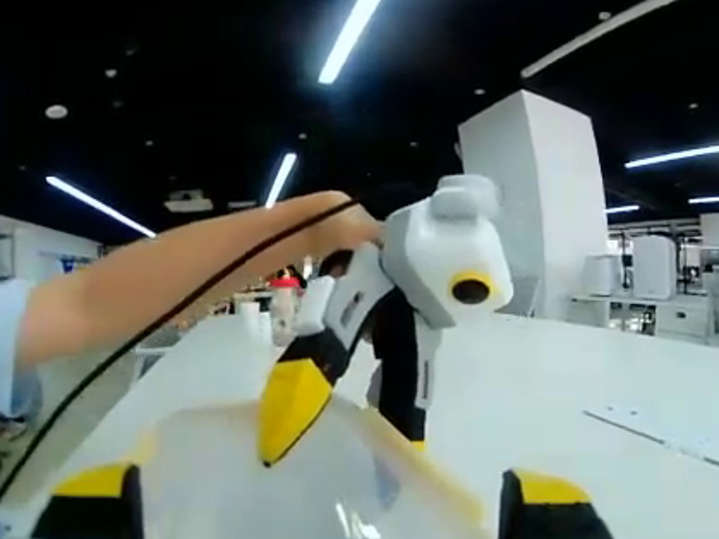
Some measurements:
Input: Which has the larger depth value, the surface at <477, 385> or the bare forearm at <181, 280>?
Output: the surface at <477, 385>
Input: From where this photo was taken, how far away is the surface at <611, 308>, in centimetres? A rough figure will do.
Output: approx. 271 centimetres
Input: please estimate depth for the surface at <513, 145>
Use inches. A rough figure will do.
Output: approx. 119 inches
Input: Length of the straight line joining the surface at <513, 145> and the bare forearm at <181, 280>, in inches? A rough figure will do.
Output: approx. 134 inches
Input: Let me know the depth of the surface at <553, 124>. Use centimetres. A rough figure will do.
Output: approx. 296 centimetres
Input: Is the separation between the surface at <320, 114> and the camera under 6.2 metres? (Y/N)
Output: Y
